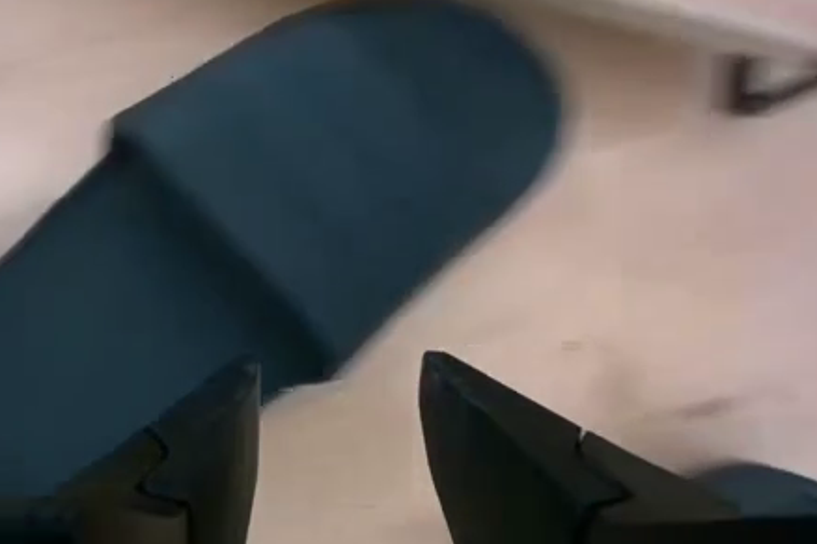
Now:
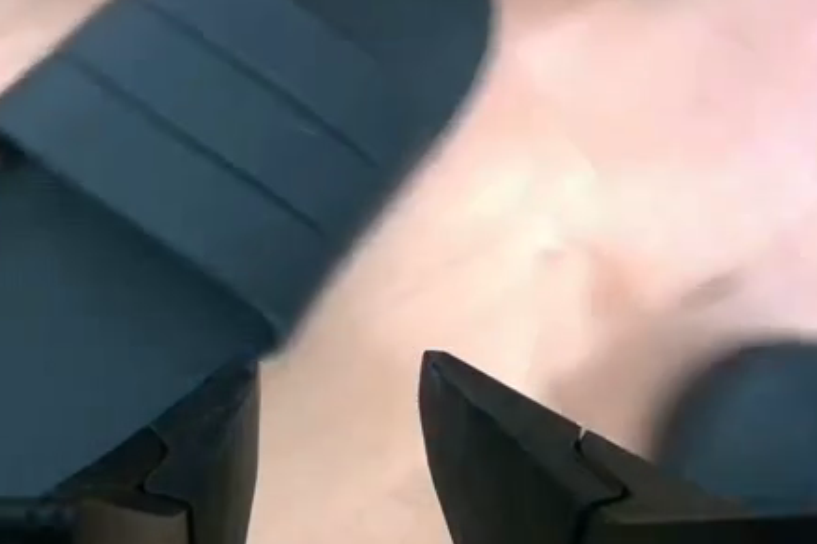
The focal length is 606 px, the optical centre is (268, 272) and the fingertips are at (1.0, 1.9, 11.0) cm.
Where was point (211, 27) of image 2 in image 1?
[321, 86]
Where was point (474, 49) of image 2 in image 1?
[538, 148]
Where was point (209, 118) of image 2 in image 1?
[306, 164]
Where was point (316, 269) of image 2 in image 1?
[377, 318]
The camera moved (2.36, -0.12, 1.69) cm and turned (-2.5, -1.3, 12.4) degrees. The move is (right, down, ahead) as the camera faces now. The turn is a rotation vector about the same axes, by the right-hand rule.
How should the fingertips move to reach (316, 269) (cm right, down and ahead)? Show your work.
Same point in image 1: (377, 318)
Lens distortion: small
With the camera's turn undone = (377, 318) rotated by (2.5, 1.3, -12.4) degrees = (395, 266)
Shift in x = 395 - 316 = 79 px
Pixels from centre = 395 - 268 = 127 px
Depth = (focal length * move right - pixels from centre * move ahead) / shift = (606 * 2.36 - 127 * 1.69) / 79 = (1430.16 - 214.63) / 79 = 1215.53 / 79 = 15.4 cm
Right of the camera = (x - centre x) * depth / focal length = (316 - 268) * 15.4 / 606 = 1.2 cm
Down from the camera = (y - centre y) * depth / focal length = (269 - 272) * 15.4 / 606 = -0.1 cm
From the fingertips = (right, down, depth) - fingertips = (1.2, -0.1, 15.4) - (1.0, 1.9, 11.0) = (0.2, -2.0, 4.4) cm
Is that point where the fingertips would close? no
